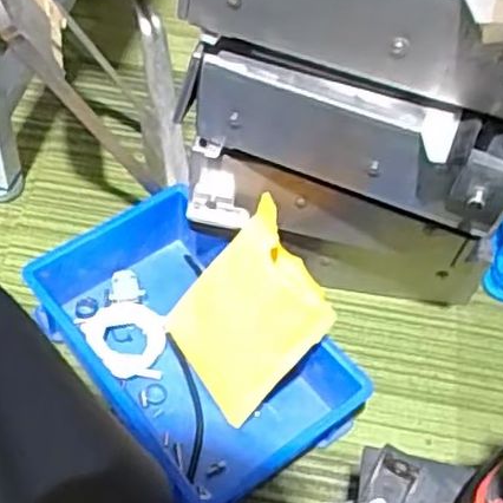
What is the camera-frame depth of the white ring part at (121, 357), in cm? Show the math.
Edges: (80, 330), (165, 330)
Physical size across the view ≈ 8.7 cm
Size in the image = 165 − 80 = 85 px
Focal length ≈ 760 px
Depth = focal length × physical size ÷ size in the image = 760 × 8.7 ÷ 85 = 77.8 cm
